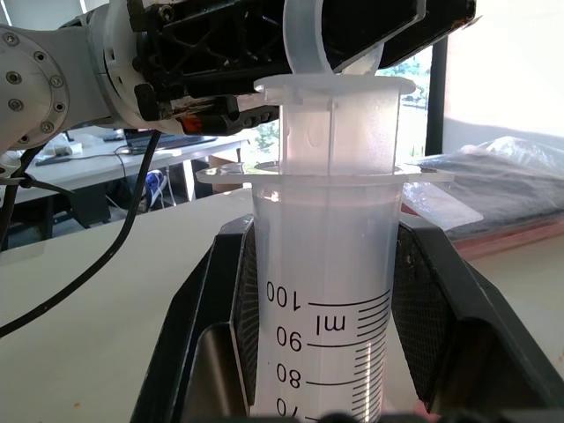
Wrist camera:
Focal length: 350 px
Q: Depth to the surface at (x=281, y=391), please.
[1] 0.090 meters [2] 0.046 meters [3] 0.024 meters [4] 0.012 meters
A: [1] 0.090 meters
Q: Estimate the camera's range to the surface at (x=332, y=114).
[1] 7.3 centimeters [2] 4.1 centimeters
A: [1] 7.3 centimeters
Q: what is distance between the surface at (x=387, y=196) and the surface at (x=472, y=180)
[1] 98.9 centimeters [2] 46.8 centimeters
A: [2] 46.8 centimeters
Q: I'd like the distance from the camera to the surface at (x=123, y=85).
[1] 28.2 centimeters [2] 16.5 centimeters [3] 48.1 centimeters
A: [2] 16.5 centimeters
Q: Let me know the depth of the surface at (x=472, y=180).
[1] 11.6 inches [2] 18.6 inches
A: [2] 18.6 inches
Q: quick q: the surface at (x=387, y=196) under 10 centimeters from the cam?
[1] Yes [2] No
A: [1] Yes
